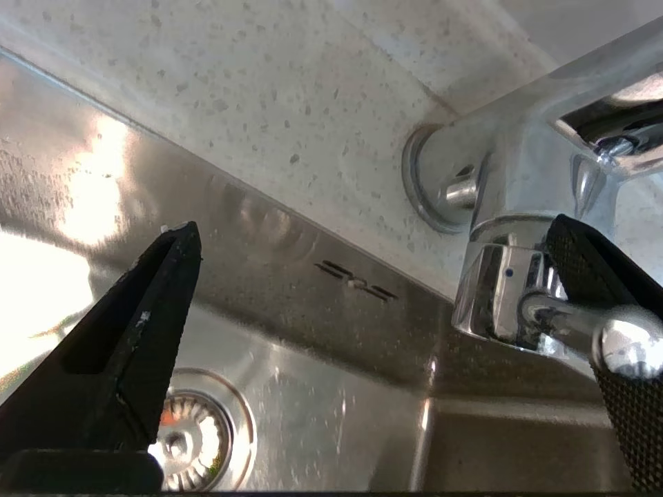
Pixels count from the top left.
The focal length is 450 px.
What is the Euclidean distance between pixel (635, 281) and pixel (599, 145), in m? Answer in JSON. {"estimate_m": 0.093}
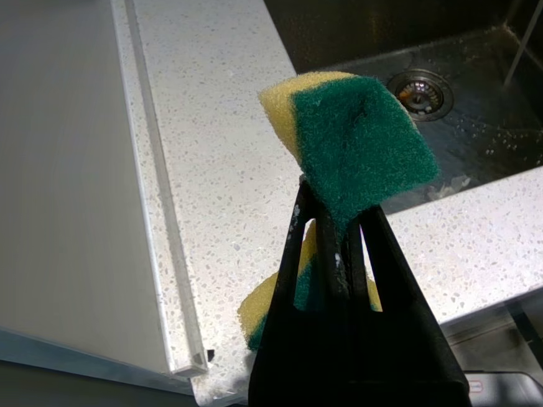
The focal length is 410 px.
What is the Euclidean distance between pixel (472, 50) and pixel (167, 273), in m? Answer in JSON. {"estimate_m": 0.715}
